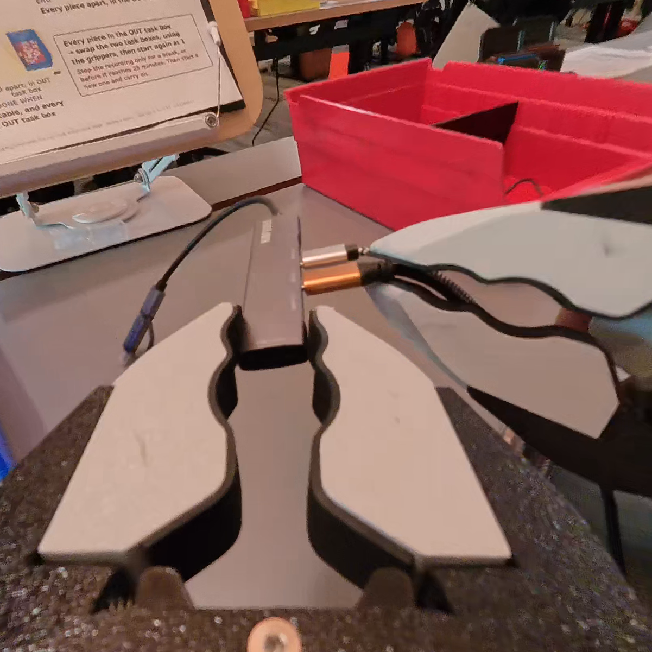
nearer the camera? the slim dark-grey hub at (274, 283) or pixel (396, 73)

slim dark-grey hub at (274, 283)

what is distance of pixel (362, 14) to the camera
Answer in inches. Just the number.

78.9

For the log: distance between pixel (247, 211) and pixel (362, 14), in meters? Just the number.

1.958

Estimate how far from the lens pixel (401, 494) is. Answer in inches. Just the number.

2.8

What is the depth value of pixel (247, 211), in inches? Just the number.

19.3

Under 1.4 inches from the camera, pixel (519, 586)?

No.

